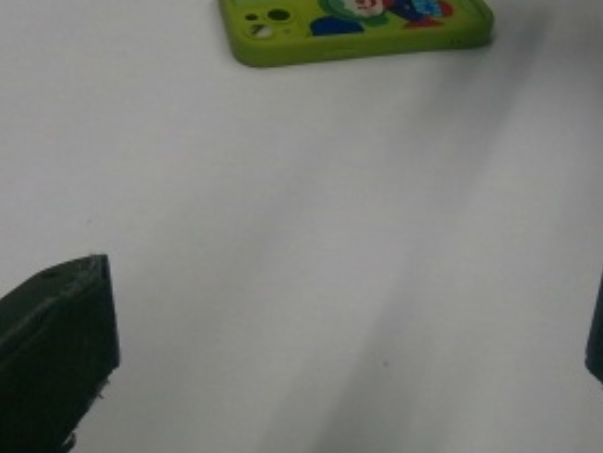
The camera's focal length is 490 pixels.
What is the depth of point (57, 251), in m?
0.185
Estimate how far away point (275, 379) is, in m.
0.164
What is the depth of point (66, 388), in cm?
7.2
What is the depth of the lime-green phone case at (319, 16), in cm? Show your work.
Physical span ≈ 15.2 cm
Opposite edges: (227, 21), (487, 8)
Span in pixels = √((487 − 227)² + (21 − 8)²) = 260 px
Distance = focal length × physical span ÷ span in pixels = 490 × 15.2 ÷ 260 = 28.6 cm
